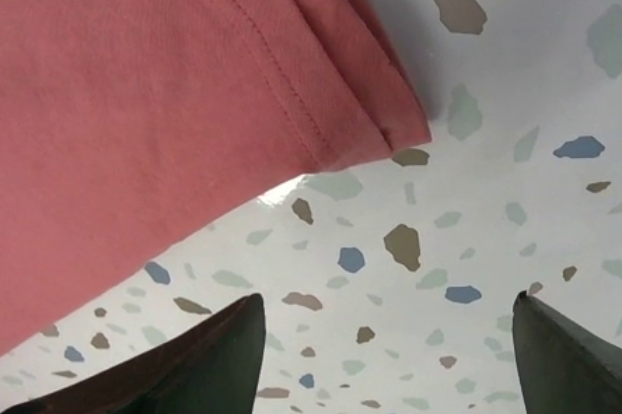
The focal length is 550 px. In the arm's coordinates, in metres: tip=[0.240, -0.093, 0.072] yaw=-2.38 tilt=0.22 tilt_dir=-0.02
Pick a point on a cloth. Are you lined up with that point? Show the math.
Cloth: pixel (151, 59)
Going straight down, the gripper lands at: (417, 167)
Gap right in the image ≈ -0.085 m
Gap up in the image ≈ 0.040 m
Image right, in the arm's axes = (cos(yaw), sin(yaw)) = (cos(-2.38), sin(-2.38)) = (-0.724, -0.690)
Image up, in the arm's axes = (-sin(yaw), cos(yaw)) = (0.690, -0.724)
Move = gap right × image right + gap up × image up = -0.085 × (-0.724, -0.690) + 0.040 × (0.690, -0.724) = (0.089, 0.030) m
New position = tip + move = (0.240, -0.093) + (0.089, 0.030) = (0.329, -0.063) m
Length of the move = √(0.089² + 0.030²) = 0.094 m
Lined up (within 0.02 m)? 0.094 ≥ 0.02, so no
